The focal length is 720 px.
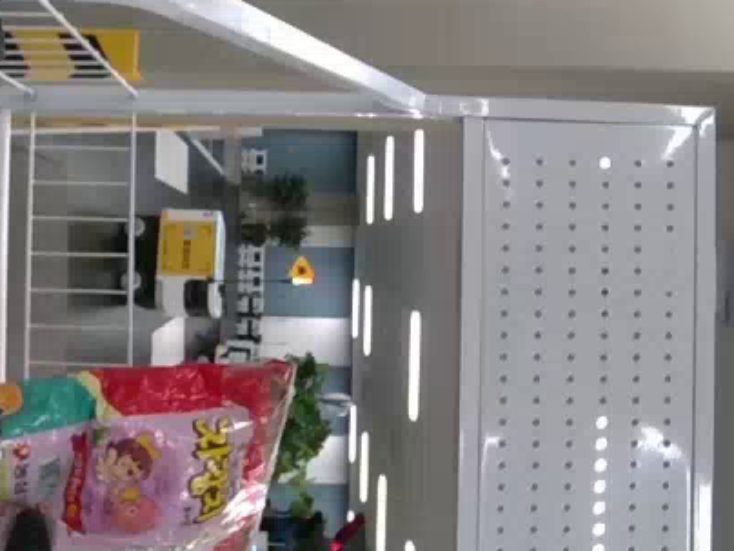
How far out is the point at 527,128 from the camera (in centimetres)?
54.2

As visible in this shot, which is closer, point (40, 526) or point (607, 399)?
point (40, 526)

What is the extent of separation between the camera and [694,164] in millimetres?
561

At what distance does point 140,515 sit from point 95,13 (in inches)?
53.38

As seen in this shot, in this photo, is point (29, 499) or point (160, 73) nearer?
point (29, 499)

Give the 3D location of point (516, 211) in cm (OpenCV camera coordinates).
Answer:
(11.0, -4.8, 54.3)

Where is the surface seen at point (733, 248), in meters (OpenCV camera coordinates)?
(1.249, -0.099, 2.598)

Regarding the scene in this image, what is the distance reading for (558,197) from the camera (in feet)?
1.795

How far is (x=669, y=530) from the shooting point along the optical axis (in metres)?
0.572

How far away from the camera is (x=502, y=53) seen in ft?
5.144

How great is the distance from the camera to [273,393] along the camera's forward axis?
46.5 centimetres

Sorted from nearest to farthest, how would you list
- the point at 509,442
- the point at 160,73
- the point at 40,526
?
the point at 40,526, the point at 509,442, the point at 160,73

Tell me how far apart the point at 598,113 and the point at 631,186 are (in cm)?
6.0

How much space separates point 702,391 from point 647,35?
1249 mm

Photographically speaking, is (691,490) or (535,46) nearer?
(691,490)

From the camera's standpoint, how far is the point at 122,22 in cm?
148.7

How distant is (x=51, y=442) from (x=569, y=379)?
14.47 inches

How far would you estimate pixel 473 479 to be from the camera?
21.53 inches

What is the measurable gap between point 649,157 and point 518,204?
106mm

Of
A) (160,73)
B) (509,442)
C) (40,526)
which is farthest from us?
(160,73)

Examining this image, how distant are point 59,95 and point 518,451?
0.428m

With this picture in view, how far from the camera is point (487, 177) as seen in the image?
539 mm

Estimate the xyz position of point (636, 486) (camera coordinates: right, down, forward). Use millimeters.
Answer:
(199, 157, 567)
